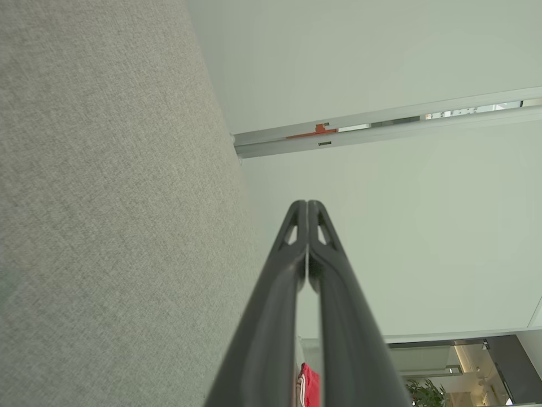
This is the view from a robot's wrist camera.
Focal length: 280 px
The point at (35, 95) or the point at (521, 250), farther from camera?
the point at (521, 250)
Please tell me the depth of the point at (175, 85) as seen from the camera.
Looks like 27.5cm.
Between the point at (305, 36) and the point at (207, 255), which is at greater depth?
That would be the point at (305, 36).
distance camera the point at (135, 317)
Close to 19.8cm.
What's the distance from my viewpoint to the point at (415, 303)?
It's roughly 103.9cm from the lens.
For the log: distance between the point at (207, 255) and the point at (35, 95)?
Best guess: 19.2cm.
What is the Euclidean distance between the point at (305, 36) and the point at (135, 317)?
~62.9cm
